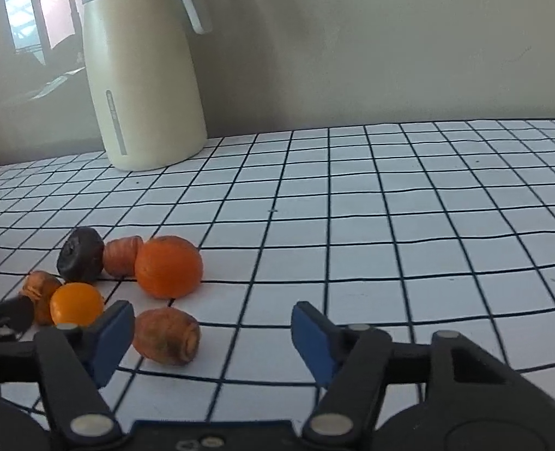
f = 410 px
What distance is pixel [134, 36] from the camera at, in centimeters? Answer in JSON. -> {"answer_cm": 39.7}
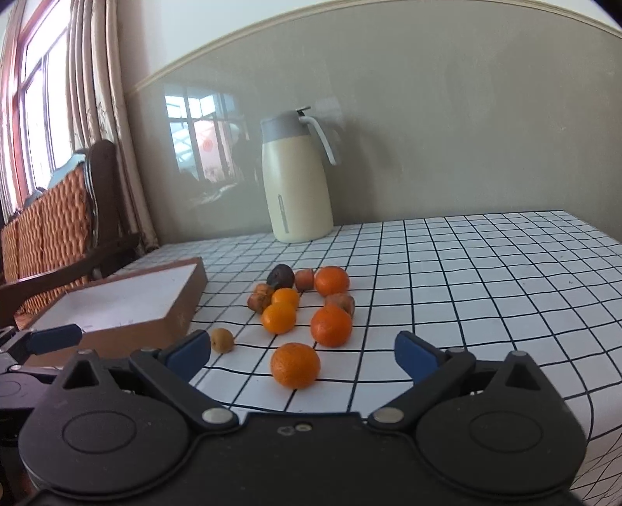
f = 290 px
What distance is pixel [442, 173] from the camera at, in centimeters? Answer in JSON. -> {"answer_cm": 58.6}
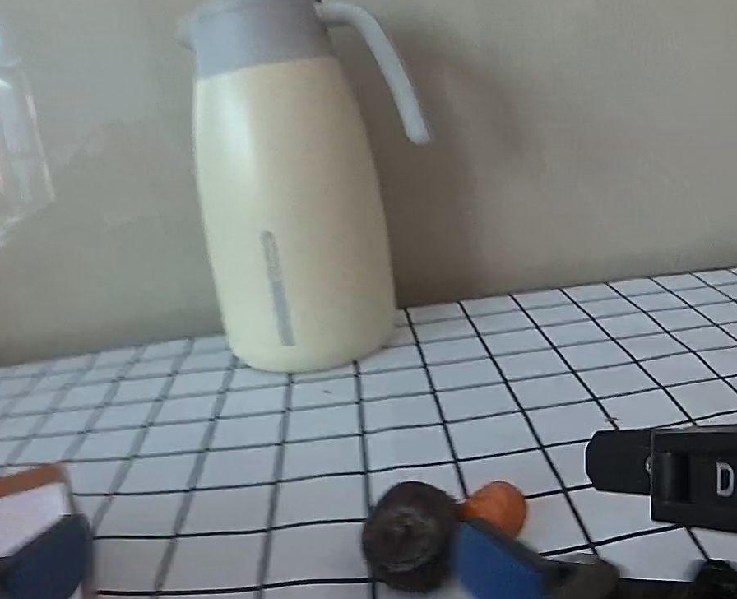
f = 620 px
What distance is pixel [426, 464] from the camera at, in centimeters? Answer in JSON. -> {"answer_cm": 31.2}
